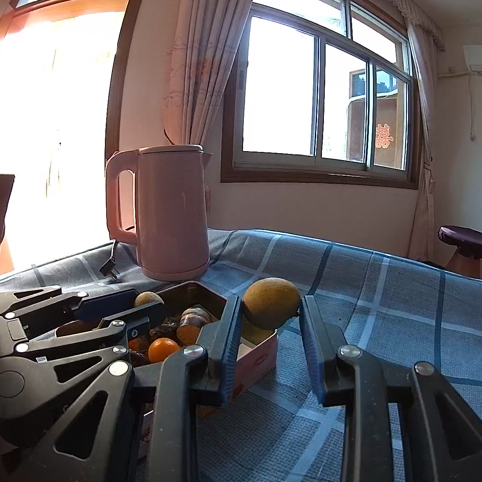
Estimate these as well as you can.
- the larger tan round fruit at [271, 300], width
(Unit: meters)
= 0.026
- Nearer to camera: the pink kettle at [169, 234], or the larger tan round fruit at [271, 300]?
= larger tan round fruit
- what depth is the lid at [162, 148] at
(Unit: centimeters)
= 35.0
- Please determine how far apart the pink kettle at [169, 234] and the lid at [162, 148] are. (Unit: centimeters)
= 14.3
